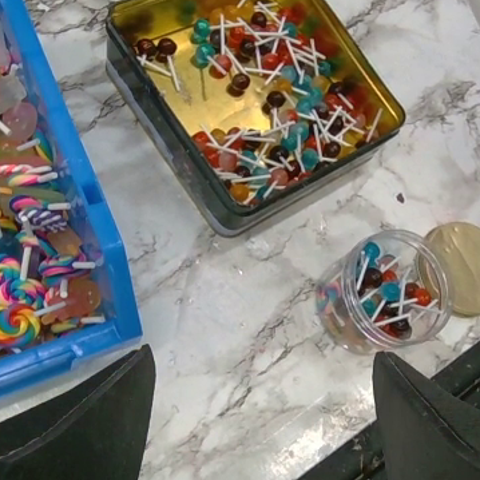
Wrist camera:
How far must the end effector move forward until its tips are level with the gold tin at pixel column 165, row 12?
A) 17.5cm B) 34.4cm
B) 34.4cm

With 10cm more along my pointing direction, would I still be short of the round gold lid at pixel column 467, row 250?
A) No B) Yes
B) Yes

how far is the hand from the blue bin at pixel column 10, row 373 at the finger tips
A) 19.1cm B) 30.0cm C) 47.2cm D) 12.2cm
A) 19.1cm

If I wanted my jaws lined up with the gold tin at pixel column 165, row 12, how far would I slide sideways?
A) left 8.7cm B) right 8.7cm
A) left 8.7cm

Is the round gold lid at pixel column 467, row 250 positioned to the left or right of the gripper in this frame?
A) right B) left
A) right

